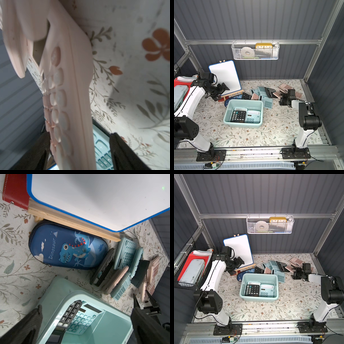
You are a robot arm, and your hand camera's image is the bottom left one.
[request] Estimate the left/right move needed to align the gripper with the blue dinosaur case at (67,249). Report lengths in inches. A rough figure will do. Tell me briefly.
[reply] From here, 2in to the left.
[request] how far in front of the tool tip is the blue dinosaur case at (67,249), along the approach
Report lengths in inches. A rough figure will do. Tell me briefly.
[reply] 7in or so.
